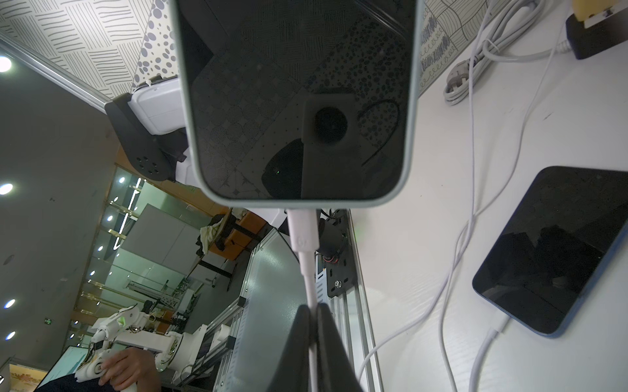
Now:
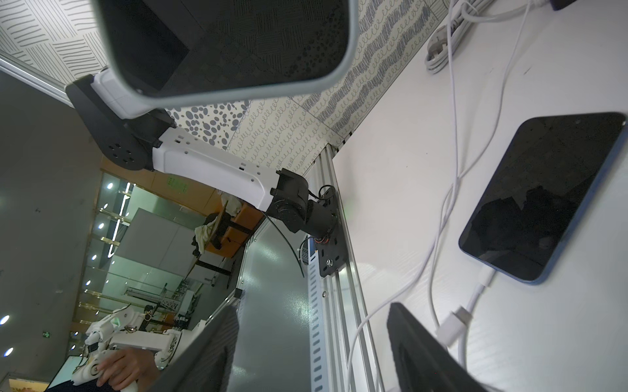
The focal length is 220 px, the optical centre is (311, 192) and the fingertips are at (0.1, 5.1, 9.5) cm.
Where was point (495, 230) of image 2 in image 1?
[506, 266]
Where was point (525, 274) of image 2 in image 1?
[541, 325]
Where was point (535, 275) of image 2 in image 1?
[551, 328]
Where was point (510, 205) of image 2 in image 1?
[524, 242]
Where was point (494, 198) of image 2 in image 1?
[507, 233]
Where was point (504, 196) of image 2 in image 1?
[517, 231]
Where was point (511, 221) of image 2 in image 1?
[524, 258]
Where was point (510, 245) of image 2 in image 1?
[521, 282]
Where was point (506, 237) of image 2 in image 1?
[517, 274]
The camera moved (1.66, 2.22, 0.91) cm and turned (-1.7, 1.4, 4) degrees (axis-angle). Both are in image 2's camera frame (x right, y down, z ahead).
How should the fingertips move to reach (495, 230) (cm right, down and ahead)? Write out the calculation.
Match in image 1: (506, 266)
Lens distortion: small, but non-square pixels can throw off triangulation
Depth by eye: about 21.7 cm
Right of the camera: about 18.2 cm
Down from the camera: about 3.6 cm
From the fingertips = (right, down, depth) - fingertips = (18.2, 3.6, 21.7) - (0.1, 5.1, 9.5) = (18.1, -1.5, 12.2) cm
Would the fingertips close on that exact spot? no
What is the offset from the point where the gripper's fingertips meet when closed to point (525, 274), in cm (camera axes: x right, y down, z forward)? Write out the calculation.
Match in image 1: (541, 325)
Lens distortion: small, but non-square pixels can throw off triangulation
Depth by eye: about 18.4 cm
Right of the camera: about 18.0 cm
Down from the camera: about 6.5 cm
From the fingertips = (right, down, depth) - fingertips = (18.0, 6.5, 18.4) - (0.1, 5.1, 9.5) = (17.9, 1.4, 8.9) cm
Would the fingertips close on that exact spot? no
